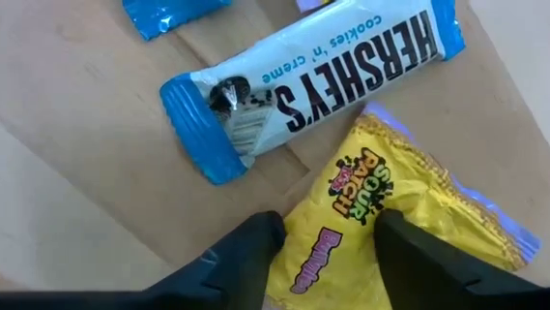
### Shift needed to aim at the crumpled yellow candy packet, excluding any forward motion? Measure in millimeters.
right by 7 mm; down by 5 mm

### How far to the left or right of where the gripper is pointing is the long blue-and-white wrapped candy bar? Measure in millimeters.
left by 7 mm

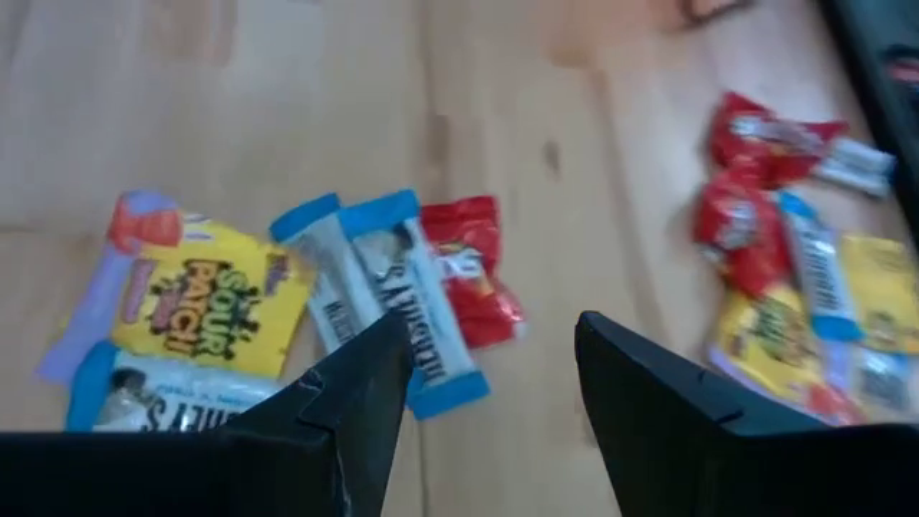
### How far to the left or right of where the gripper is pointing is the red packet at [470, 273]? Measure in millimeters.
left by 5 mm

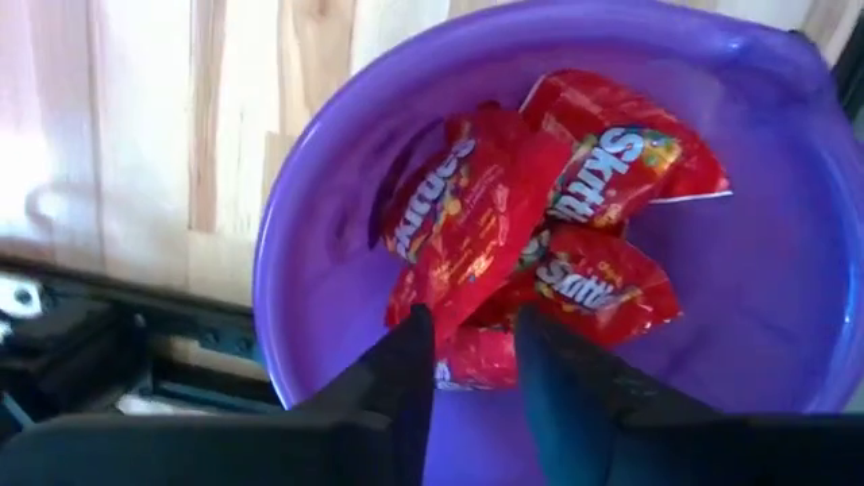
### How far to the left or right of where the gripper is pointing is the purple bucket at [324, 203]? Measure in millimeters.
left by 43 mm

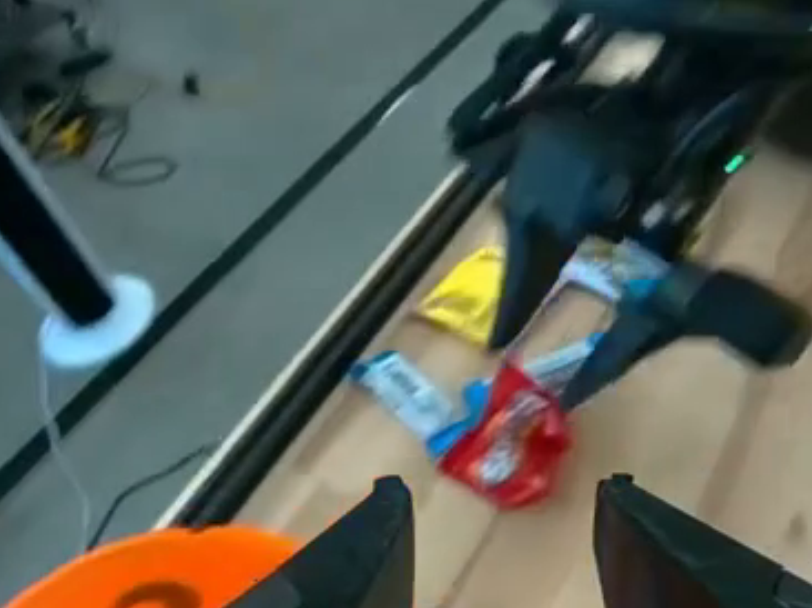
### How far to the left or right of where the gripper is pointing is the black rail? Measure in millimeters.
left by 87 mm

